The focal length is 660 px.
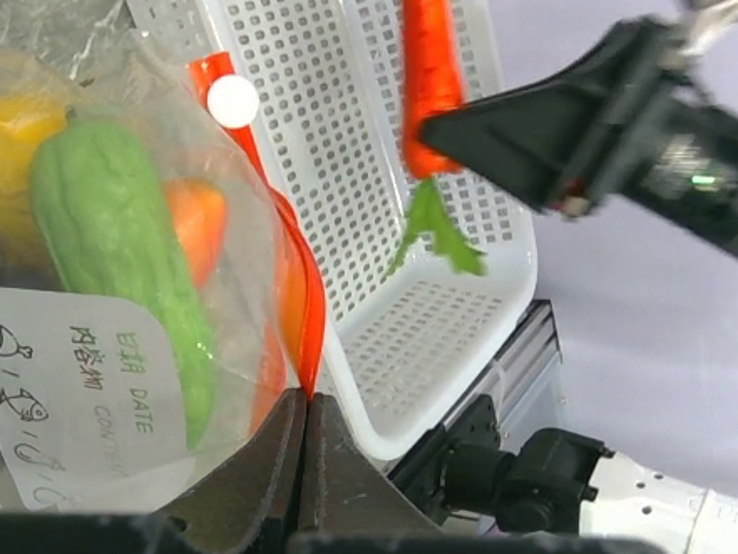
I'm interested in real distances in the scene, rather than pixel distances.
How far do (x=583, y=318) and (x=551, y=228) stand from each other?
4.82 inches

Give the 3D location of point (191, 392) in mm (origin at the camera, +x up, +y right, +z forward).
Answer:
(-29, -44, 159)

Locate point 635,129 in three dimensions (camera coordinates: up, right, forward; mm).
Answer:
(67, 122, 312)

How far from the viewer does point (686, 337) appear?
763 millimetres

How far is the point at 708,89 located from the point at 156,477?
2.165 feet

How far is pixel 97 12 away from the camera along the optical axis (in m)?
0.366

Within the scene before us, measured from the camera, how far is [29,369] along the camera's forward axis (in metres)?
0.159

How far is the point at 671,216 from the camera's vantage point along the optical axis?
0.337 m

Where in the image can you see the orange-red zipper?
[293, 282]

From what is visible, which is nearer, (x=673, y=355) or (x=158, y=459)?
(x=158, y=459)

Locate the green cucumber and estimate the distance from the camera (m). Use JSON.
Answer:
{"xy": [126, 258], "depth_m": 0.178}

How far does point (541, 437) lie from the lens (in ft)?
1.891

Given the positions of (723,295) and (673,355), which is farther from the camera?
(673,355)

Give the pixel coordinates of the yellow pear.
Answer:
(4, 158)

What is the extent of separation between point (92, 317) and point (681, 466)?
85.7 centimetres

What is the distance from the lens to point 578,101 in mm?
328

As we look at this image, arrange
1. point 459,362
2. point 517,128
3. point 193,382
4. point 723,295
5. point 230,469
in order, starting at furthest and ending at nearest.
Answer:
point 723,295
point 459,362
point 517,128
point 193,382
point 230,469

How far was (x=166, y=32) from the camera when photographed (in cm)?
34.0

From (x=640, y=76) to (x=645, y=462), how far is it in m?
0.695

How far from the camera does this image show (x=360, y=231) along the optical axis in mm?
536
